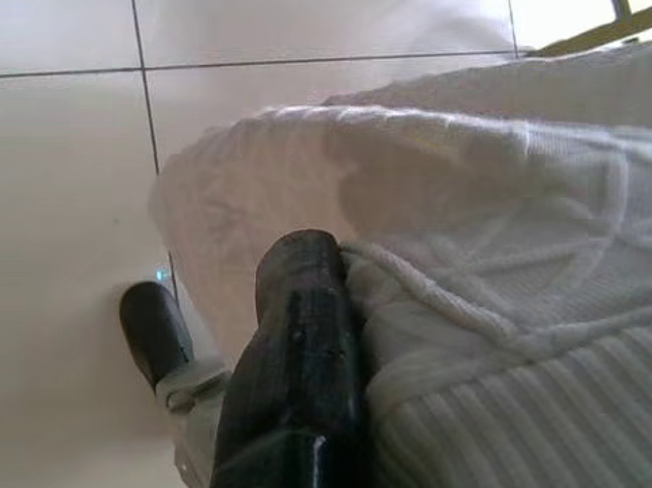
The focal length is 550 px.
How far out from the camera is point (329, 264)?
7.7cm

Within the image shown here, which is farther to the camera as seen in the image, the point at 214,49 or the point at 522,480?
the point at 214,49

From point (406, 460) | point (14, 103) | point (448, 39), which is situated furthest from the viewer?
point (448, 39)

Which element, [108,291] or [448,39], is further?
[448,39]

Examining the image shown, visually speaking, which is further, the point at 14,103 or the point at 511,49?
the point at 511,49

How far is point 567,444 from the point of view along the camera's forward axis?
0.204 feet

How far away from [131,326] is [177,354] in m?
0.064

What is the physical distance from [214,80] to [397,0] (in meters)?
0.300

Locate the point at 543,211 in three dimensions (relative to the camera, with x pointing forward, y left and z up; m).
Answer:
(0.084, -0.033, 0.005)

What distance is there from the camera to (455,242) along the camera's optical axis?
8.4 cm

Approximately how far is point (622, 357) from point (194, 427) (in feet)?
1.089

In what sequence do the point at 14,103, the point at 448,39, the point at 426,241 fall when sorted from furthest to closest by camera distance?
1. the point at 448,39
2. the point at 14,103
3. the point at 426,241

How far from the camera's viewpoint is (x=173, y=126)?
2.055 ft

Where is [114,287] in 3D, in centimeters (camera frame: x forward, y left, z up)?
(59.4, 23.7, -4.9)

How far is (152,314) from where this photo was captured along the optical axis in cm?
59.6

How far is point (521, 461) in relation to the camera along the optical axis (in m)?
0.061

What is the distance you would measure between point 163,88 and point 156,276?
0.722 feet

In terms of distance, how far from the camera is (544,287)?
0.239 feet

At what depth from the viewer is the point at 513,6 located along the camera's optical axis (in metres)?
0.824

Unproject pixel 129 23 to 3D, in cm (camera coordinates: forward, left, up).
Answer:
(59.9, 22.7, 25.4)

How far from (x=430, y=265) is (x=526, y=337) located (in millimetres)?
17

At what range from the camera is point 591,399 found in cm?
6.3
